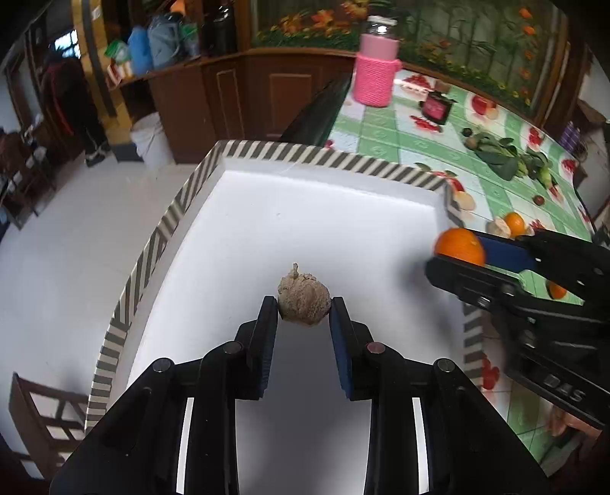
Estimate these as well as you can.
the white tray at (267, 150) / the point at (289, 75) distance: 116 cm.
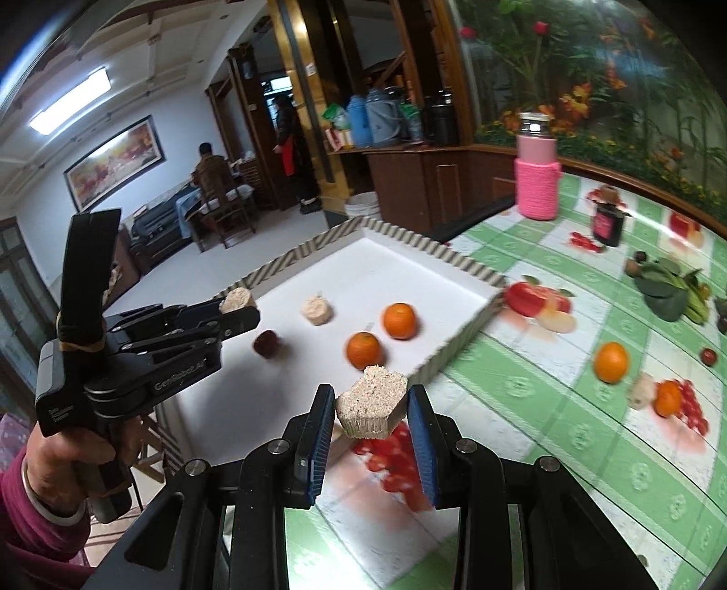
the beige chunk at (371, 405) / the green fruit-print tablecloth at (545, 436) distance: 14 cm.
